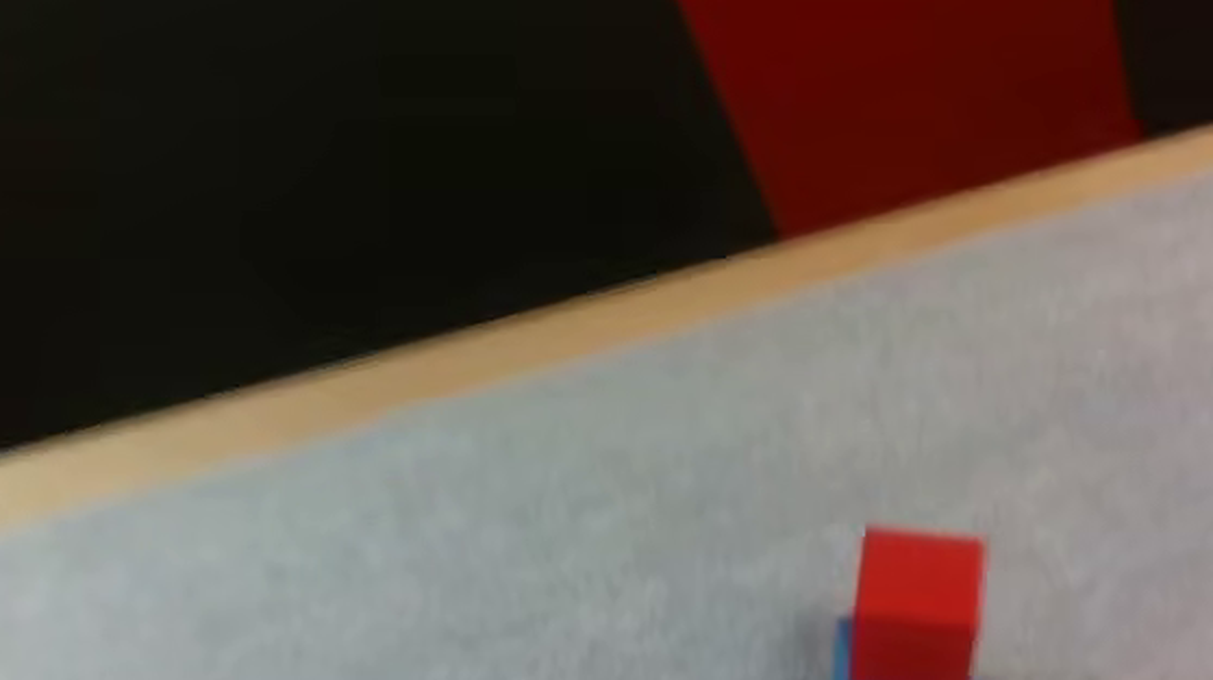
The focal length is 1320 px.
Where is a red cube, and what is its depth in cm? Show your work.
Location: (920, 578)
Endpoints: (855, 608), (978, 621)
Apparent size = √((978 - 855)² + (621 - 608)²) = 124 px
Actual size ≈ 3.8 cm
Distance = focal length · actual size / apparent size = 1320 · 3.8 / 124 = 40.5 cm
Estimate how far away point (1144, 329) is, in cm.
62.1
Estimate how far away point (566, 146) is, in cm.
86.9
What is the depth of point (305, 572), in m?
0.573
